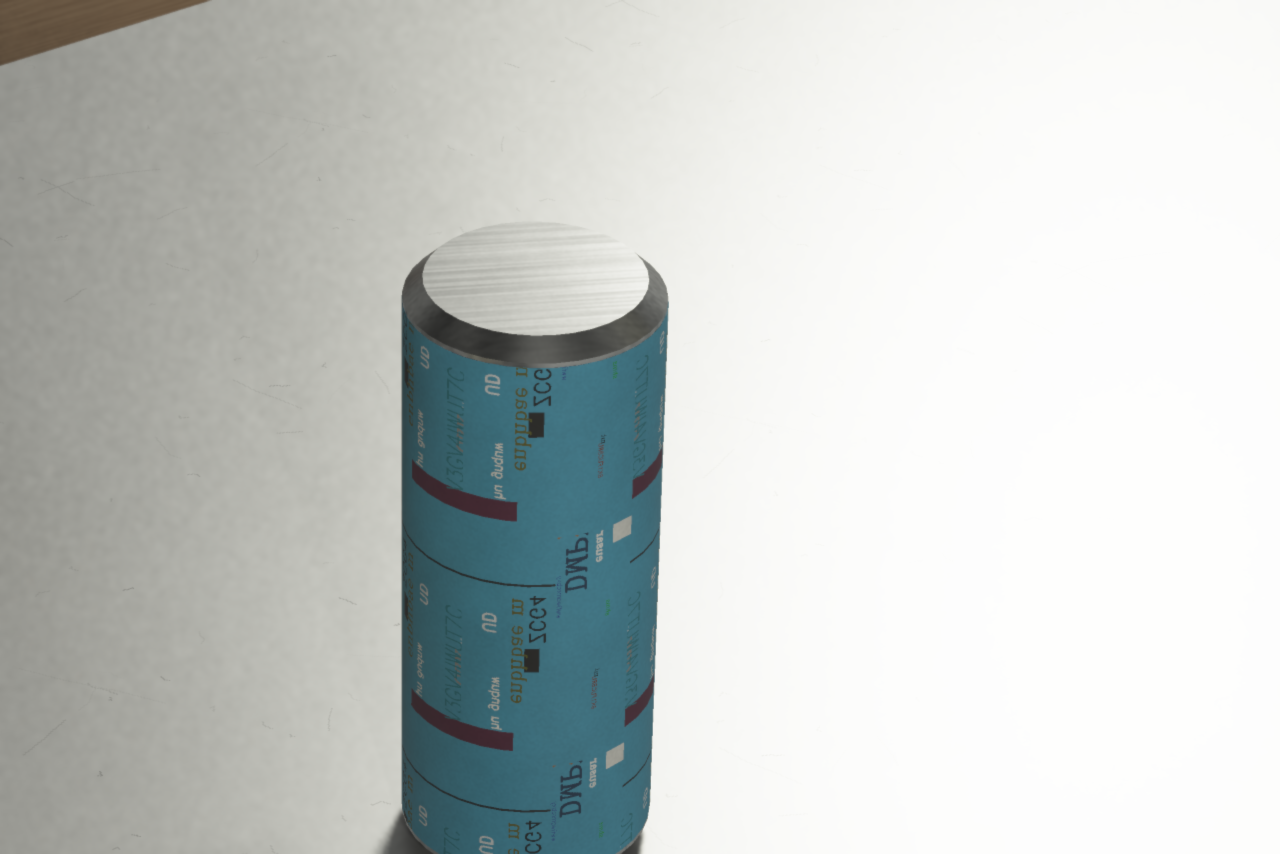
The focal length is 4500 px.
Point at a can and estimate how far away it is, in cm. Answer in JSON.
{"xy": [530, 540], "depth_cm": 89.4}
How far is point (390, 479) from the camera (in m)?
1.075
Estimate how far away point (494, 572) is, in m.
0.899
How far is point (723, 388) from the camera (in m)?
1.115
